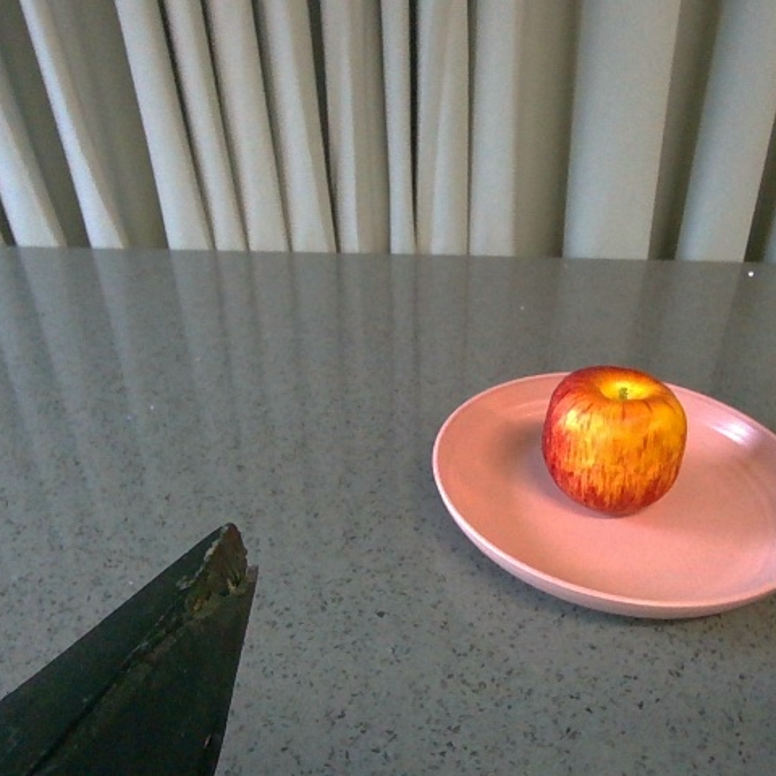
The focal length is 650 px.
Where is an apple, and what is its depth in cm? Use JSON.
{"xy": [615, 432], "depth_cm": 30.0}
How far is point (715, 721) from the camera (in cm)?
23.9
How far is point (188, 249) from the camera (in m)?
0.737
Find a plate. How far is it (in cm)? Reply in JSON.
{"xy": [700, 553], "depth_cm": 31.2}
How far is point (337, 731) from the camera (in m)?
0.232
